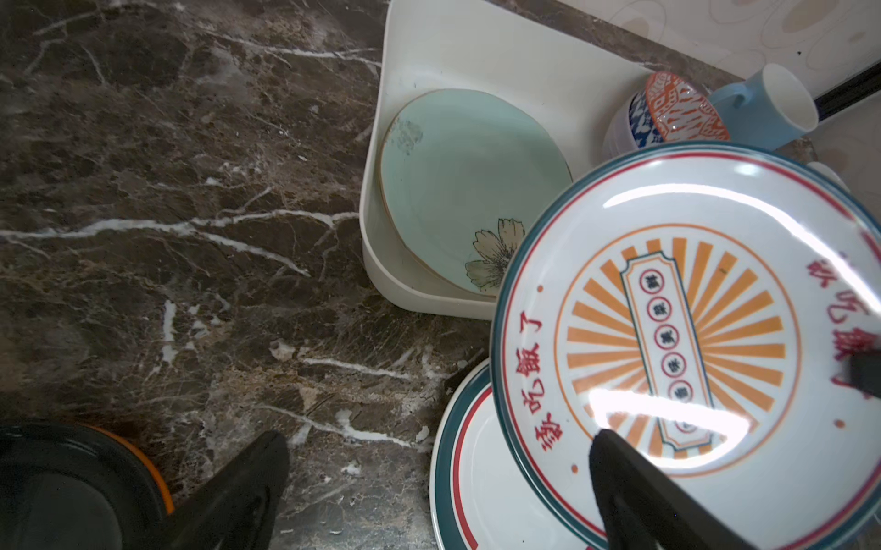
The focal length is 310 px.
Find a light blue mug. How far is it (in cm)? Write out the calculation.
Pixel: (766, 107)
Endpoints: (749, 78), (784, 144)
Apparent size = √((784 - 749)² + (144 - 78)²) = 75 px
Real size ≈ 7.8 cm
Distance from the camera = focal length · real size / apparent size = 310 · 7.8 / 75 = 32.2 cm
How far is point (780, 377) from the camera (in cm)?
14.5
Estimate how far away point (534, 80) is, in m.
0.327
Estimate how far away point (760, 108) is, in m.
0.330
